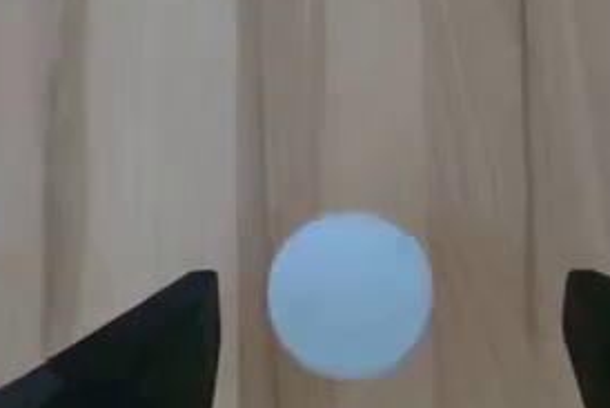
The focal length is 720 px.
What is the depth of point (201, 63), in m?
0.179
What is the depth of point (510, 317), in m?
0.173
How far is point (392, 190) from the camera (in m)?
0.176
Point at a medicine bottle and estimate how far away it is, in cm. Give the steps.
Location: (348, 290)
Edges: (349, 212), (349, 377)
Apparent size = 377 − 212 = 165 px
Actual size ≈ 2.6 cm
Distance from the camera = focal length × actual size ÷ apparent size = 720 × 2.6 ÷ 165 = 11.3 cm
